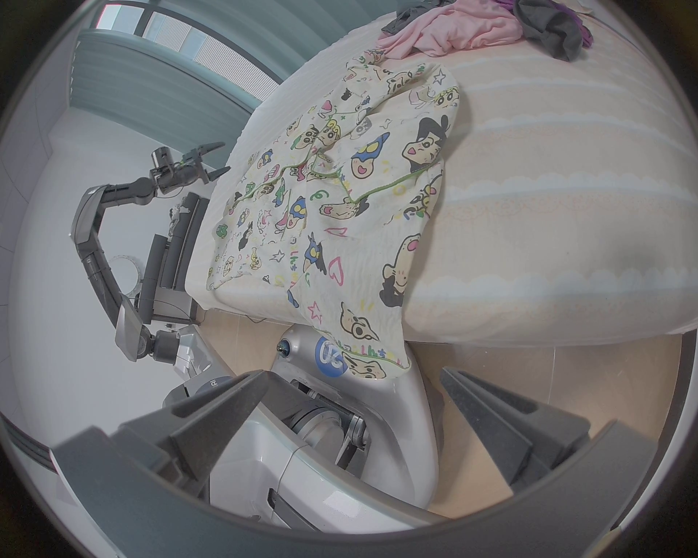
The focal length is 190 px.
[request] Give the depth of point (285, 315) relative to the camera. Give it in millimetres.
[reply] 288 millimetres
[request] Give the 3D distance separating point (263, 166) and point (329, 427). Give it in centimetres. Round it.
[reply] 55 centimetres
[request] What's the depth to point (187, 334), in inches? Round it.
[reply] 16 inches
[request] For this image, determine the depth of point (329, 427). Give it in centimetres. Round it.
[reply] 25 centimetres
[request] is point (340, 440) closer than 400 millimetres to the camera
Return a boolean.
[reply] True
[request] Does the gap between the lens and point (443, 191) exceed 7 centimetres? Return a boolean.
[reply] True
